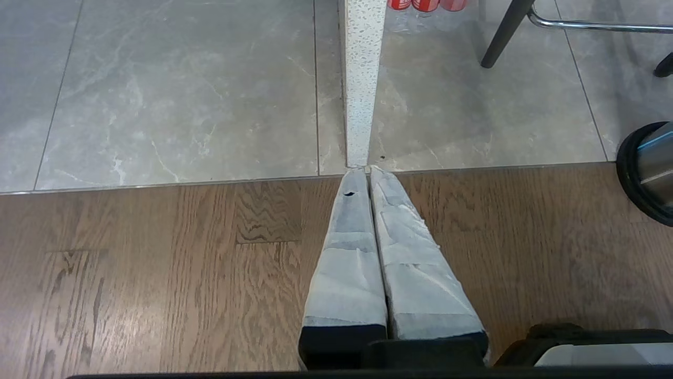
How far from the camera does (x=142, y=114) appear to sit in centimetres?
77.4

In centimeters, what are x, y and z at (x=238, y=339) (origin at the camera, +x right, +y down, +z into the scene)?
(-17.6, 25.6, 61.6)

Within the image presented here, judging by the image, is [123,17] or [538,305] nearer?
[538,305]

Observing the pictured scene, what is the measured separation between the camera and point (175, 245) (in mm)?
675

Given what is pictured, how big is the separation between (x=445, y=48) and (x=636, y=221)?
542 mm

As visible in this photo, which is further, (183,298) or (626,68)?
(626,68)

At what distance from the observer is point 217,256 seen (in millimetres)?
666

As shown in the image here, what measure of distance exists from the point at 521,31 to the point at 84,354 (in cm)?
115.8

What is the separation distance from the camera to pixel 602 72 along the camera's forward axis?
0.780m

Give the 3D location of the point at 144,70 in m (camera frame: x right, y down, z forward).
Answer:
(-0.458, -0.305, 0.815)

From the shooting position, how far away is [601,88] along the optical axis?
76.7cm

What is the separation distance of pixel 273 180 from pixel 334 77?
0.944 ft

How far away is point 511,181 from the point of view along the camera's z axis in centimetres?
70.6

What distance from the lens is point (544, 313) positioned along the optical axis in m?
0.626

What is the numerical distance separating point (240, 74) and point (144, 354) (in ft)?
2.016

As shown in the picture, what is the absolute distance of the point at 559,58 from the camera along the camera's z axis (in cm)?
79.7

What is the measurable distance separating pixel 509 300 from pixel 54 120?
1.037 metres

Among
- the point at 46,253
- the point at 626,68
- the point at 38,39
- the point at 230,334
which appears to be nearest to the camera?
the point at 230,334

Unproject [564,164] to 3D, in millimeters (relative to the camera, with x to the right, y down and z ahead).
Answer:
(480, -69, 714)

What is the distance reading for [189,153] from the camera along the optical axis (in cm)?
74.0

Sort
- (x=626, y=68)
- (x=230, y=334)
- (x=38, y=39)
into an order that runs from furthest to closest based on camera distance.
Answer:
(x=38, y=39) → (x=626, y=68) → (x=230, y=334)

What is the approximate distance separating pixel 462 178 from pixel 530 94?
0.882 feet

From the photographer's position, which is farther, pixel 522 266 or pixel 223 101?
pixel 223 101
